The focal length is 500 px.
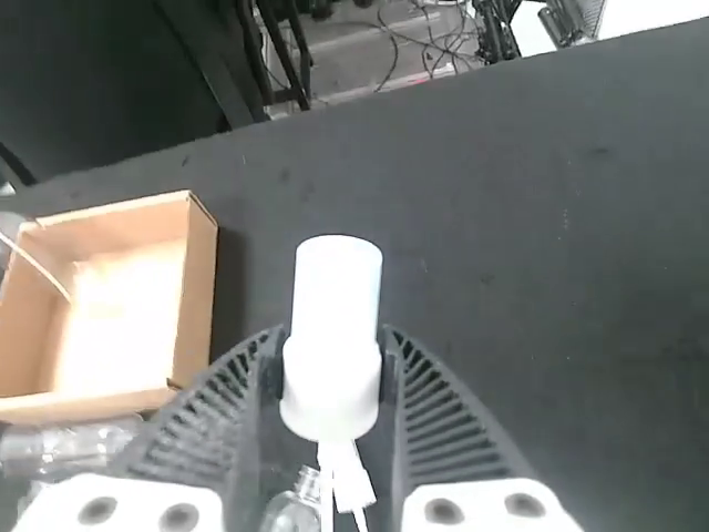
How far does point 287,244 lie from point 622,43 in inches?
11.92

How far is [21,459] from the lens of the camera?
14.41 inches

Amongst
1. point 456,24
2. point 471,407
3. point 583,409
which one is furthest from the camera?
point 456,24

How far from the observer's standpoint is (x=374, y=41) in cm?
139.6

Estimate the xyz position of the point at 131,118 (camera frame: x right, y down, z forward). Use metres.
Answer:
(-0.310, -0.198, 0.670)

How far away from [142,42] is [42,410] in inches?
18.37

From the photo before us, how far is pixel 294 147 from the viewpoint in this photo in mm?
420

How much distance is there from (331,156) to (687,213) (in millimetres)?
256

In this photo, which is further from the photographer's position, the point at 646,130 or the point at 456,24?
the point at 456,24

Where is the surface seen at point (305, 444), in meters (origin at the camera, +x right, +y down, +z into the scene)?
(-0.037, 0.114, 0.319)

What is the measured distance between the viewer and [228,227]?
0.403 metres

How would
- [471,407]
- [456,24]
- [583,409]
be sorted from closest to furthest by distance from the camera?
[471,407]
[583,409]
[456,24]

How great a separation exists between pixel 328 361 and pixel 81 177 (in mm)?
464

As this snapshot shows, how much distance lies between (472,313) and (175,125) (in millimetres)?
565

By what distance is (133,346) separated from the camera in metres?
0.380

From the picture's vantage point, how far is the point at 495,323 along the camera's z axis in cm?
32.0

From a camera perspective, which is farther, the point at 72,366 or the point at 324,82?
the point at 324,82

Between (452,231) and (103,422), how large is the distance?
0.280m

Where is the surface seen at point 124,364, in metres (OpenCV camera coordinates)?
(-0.179, 0.073, 0.376)

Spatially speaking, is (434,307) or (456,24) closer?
(434,307)

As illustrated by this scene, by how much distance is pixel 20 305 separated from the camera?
381 millimetres

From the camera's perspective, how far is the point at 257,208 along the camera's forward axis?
40.3 cm

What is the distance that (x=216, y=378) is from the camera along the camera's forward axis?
110 millimetres
